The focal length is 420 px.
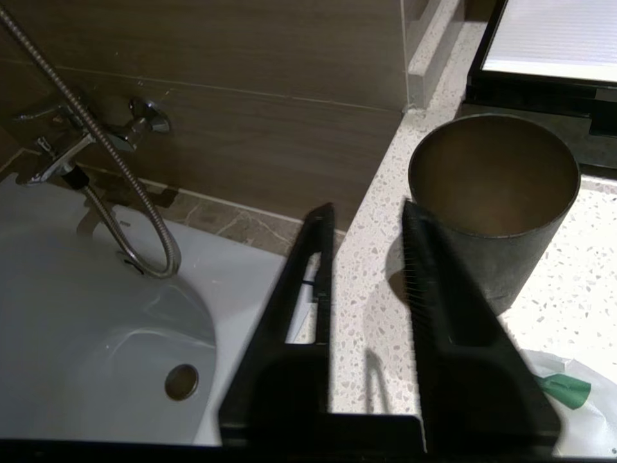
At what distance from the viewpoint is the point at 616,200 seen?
0.285m

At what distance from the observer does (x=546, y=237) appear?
0.182m

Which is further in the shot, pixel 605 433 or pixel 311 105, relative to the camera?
pixel 311 105

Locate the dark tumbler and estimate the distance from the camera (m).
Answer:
(491, 193), 0.233 m

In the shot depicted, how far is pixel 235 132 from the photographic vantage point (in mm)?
570

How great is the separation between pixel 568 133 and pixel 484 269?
6.05 inches

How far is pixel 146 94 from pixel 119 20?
0.407 ft

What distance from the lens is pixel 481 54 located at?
30.8cm

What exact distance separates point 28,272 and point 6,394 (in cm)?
23.3

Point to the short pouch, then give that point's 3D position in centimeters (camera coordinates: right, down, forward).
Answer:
(598, 411), at (14.8, 9.2, 19.9)

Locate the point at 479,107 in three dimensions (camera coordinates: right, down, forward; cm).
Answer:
(12.8, -9.3, 30.1)

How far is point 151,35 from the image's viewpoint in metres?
0.474

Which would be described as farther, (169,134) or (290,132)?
(169,134)

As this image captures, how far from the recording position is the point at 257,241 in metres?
0.718

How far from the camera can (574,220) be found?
28.5cm

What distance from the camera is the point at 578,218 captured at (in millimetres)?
284

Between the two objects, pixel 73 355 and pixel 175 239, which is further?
pixel 73 355

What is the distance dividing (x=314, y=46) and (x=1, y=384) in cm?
86.3

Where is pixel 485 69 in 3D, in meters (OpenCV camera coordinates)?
(0.131, -0.120, 0.298)
